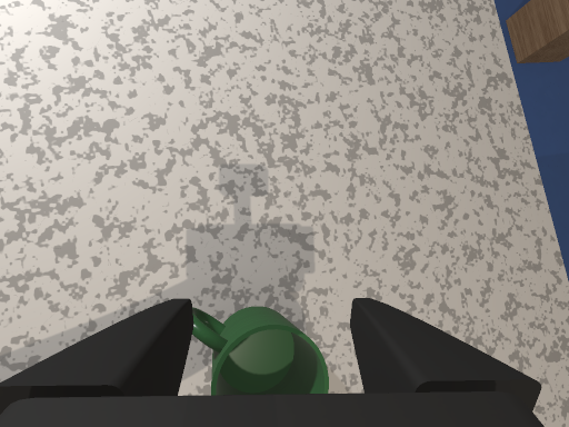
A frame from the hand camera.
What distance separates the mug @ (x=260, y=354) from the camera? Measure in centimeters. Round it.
29 centimeters

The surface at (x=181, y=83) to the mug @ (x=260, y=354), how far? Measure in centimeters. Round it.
27 centimeters

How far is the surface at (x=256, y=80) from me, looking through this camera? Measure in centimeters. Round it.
33 centimeters

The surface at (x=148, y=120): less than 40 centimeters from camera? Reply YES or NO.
YES

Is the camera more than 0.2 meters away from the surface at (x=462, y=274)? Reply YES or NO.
YES

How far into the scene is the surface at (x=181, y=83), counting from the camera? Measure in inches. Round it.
12 inches

